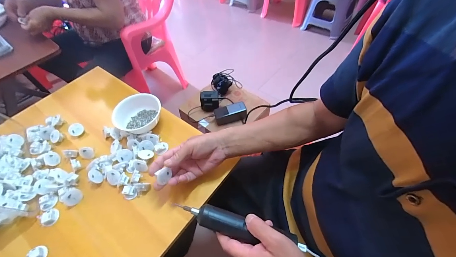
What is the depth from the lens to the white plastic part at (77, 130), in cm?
53.2
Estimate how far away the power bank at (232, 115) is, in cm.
86.8
